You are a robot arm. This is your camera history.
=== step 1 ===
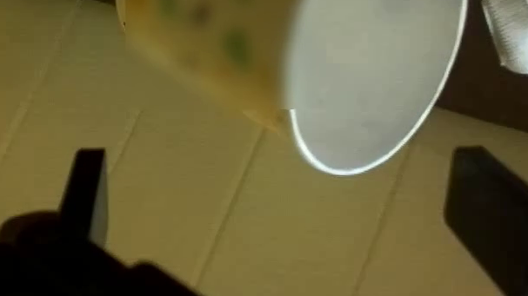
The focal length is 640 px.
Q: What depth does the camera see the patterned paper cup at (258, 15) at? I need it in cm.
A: The camera is separated from the patterned paper cup at (258, 15) by 19.5 cm.
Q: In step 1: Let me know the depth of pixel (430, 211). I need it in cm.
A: Pixel (430, 211) sits 38.1 cm from the camera.
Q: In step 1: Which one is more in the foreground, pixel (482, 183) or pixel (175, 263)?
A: When pixel (482, 183) and pixel (175, 263) are compared by distance to the camera, the closer is pixel (482, 183).
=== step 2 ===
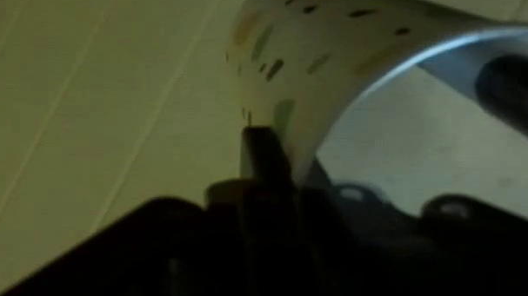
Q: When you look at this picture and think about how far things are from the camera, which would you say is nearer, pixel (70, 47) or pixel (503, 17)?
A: Comparing pixel (70, 47) with pixel (503, 17), the nearer to the camera is pixel (503, 17).
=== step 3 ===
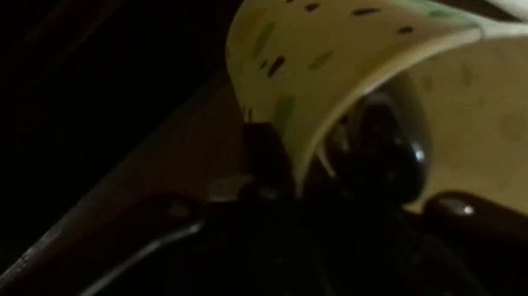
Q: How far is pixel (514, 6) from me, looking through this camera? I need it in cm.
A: The distance from the camera to pixel (514, 6) is 35.0 cm.
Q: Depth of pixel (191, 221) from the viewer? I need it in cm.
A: The distance from the camera to pixel (191, 221) comes out to 12.1 cm.
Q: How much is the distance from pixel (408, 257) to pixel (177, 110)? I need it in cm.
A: From pixel (408, 257) to pixel (177, 110) it is 20.8 cm.
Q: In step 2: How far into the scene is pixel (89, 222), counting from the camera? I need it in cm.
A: Pixel (89, 222) is at a depth of 44.4 cm.
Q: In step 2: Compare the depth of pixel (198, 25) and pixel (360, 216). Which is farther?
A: Measured from the camera, the farther of pixel (198, 25) and pixel (360, 216) is pixel (198, 25).
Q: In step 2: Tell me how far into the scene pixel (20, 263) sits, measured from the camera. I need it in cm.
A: From the lens, pixel (20, 263) is about 46.0 cm away.
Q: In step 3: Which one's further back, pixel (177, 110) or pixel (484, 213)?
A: Of pixel (177, 110) and pixel (484, 213), the camera is farther from pixel (177, 110).
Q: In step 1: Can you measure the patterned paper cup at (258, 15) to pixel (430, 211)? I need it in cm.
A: Measured in 3D, the distance from the patterned paper cup at (258, 15) to pixel (430, 211) is 22.1 cm.
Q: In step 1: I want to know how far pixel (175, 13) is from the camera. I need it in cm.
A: Pixel (175, 13) sits 22.4 cm from the camera.
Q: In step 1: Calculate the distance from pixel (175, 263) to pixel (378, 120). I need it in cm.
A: The Euclidean distance from pixel (175, 263) to pixel (378, 120) measures 19.5 cm.
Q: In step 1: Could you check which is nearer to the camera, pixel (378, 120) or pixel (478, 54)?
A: Between pixel (378, 120) and pixel (478, 54), the one that comes first in depth is pixel (378, 120).
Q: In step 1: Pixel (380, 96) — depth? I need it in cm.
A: The range from the camera to pixel (380, 96) is 25.5 cm.
